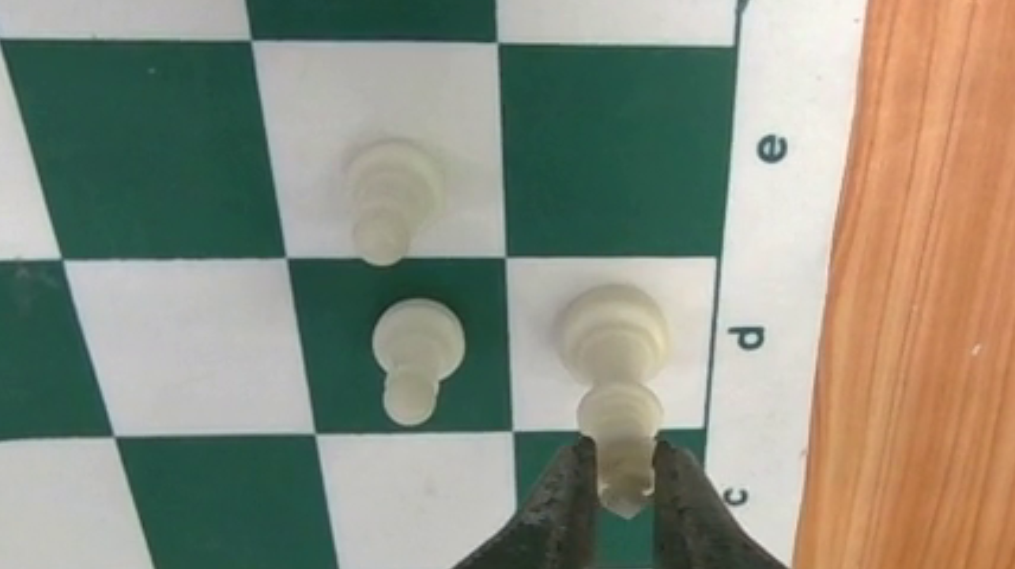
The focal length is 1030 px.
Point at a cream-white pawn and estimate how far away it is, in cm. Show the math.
Pixel: (418, 333)
Endpoints: (418, 299), (418, 423)
Apparent span = 423 - 299 = 124 px
True span ≈ 2.1 cm
Depth = focal length × true span / apparent span = 1030 × 2.1 / 124 = 17.4 cm
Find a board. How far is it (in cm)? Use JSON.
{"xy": [13, 69], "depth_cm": 15.3}
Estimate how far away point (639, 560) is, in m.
0.217
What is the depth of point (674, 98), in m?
0.164
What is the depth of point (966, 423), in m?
0.206
